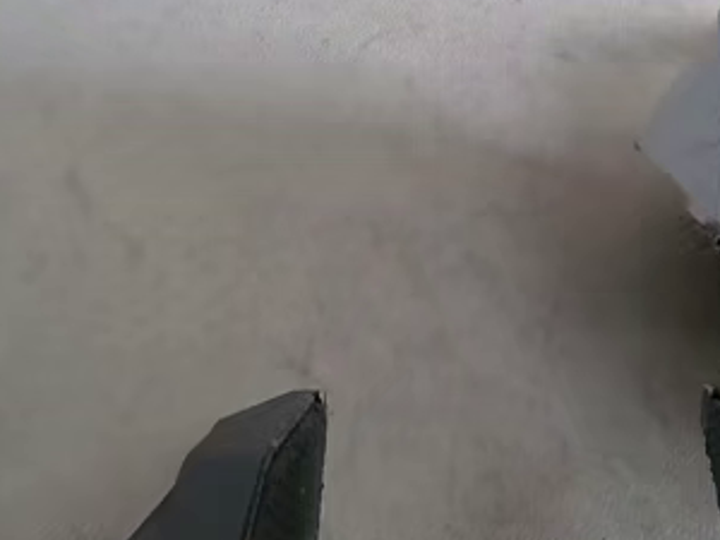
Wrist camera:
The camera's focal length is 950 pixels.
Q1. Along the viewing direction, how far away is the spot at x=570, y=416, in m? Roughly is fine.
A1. 0.13 m.

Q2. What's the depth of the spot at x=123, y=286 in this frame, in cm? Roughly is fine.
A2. 13 cm.

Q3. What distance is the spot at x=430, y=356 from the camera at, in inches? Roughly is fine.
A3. 5 in.

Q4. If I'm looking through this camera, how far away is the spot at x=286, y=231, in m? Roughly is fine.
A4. 0.14 m.

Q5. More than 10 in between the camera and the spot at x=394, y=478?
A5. No.

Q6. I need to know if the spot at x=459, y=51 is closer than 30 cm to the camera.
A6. Yes.

